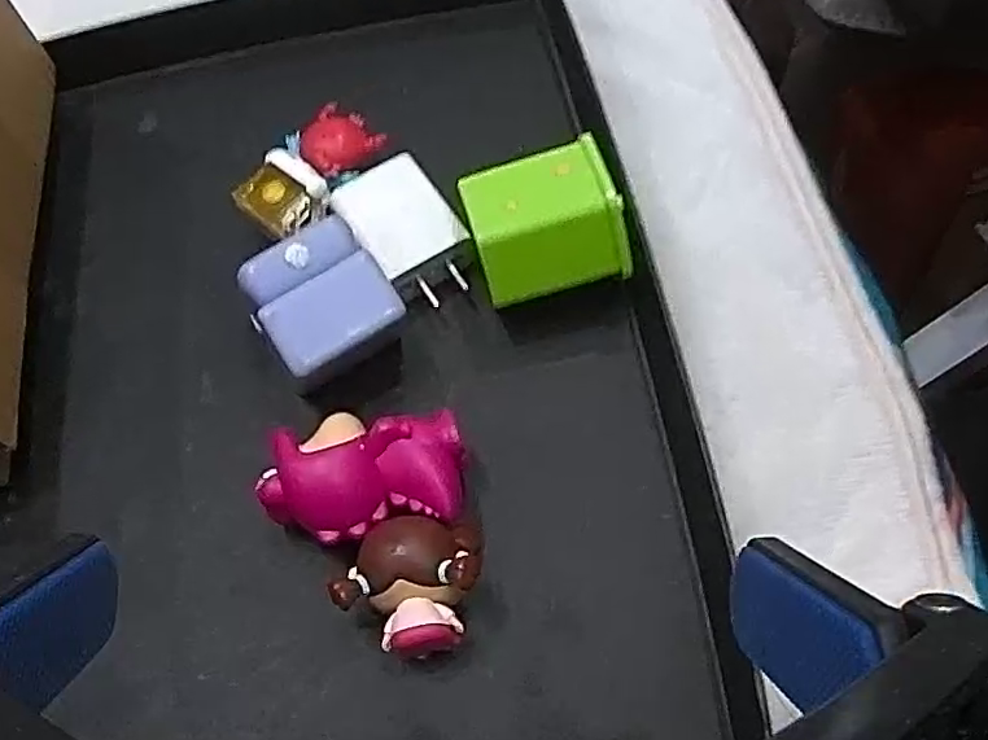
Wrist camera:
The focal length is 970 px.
To end up at the purple block at pixel (x=346, y=312), should the black tray at pixel (x=591, y=681) be nudged left or right? left
Is the 40 mm opening of the gripper too small for the purple block at pixel (x=346, y=312)? Reply YES or NO. NO
To get to the purple block at pixel (x=346, y=312), what vertical direction in the photo does the black tray at pixel (x=591, y=681) need to move in? up
